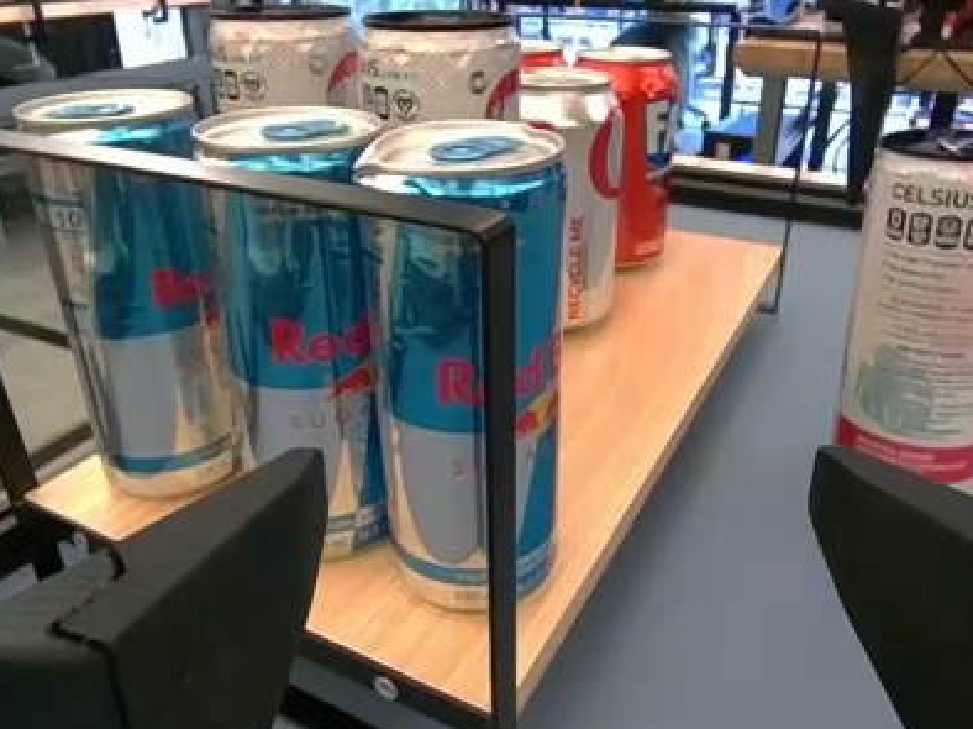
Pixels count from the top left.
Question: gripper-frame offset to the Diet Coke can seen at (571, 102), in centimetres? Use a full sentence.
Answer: Move the gripper 2.4 centimetres right, 3.5 centimetres up and 28.0 centimetres forward.

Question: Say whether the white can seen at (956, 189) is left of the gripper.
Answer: No.

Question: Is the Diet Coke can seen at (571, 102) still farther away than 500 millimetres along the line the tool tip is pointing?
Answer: No.

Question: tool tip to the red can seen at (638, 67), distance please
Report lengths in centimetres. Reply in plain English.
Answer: Straight-line range from the fingertips to the red can seen at (638, 67): 36.8 centimetres.

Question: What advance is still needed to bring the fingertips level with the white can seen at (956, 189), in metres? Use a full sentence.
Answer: The axial distance from the jaws to the white can seen at (956, 189) is 0.171 metres.

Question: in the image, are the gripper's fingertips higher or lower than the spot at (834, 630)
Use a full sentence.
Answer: In the image, the gripper's fingertips appear higher than the spot at (834, 630).

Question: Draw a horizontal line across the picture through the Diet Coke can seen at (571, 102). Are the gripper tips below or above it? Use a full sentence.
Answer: In the picture, the gripper tips are below the Diet Coke can seen at (571, 102).

